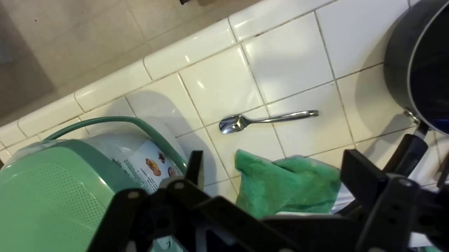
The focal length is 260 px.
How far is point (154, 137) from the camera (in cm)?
38.7
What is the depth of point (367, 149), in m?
0.426
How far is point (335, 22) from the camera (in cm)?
36.1
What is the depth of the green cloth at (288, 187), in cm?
45.6
